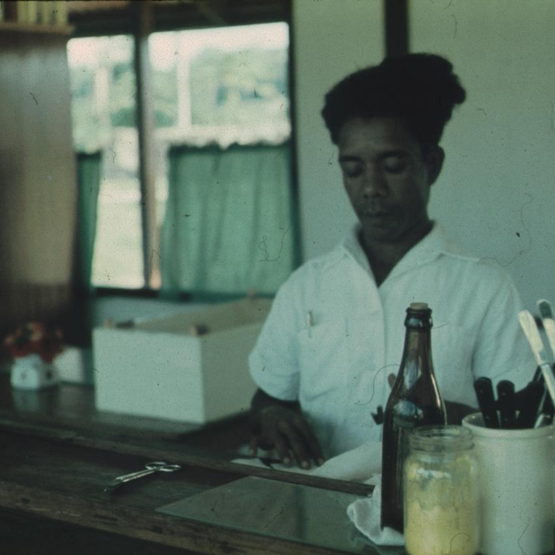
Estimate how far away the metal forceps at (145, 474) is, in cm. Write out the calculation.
Endpoints: (104, 491), (181, 466)
Actual size ~ 12.3 cm
Apparent size = sqrt((181 - 104)**2 + (491 - 466)**2) = 81 px
Focal length ~ 930 px
Distance from the camera = focal length * actual size / apparent size = 930 * 12.3 / 81 = 141.2 cm
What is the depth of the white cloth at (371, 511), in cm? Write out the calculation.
Endpoints: (374, 476), (403, 546)
Actual size ~ 9.3 cm
Apparent size = sqrt((403 - 374)**2 + (546 - 476)**2) = 76 px
Distance from the camera = focal length * actual size / apparent size = 930 * 9.3 / 76 = 113.8 cm
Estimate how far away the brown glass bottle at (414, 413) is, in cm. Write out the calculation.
Endpoints: (430, 307), (381, 528)
Actual size ~ 27.8 cm
Apparent size = sqrt((430 - 381)**2 + (528 - 307)**2) = 226 px
Distance from the camera = focal length * actual size / apparent size = 930 * 27.8 / 226 = 114.4 cm
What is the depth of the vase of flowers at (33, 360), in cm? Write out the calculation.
Endpoints: (33, 321), (33, 390)
Actual size ~ 20.4 cm
Apparent size = 390 - 321 = 69 px
Distance from the camera = focal length * actual size / apparent size = 930 * 20.4 / 69 = 275.0 cm
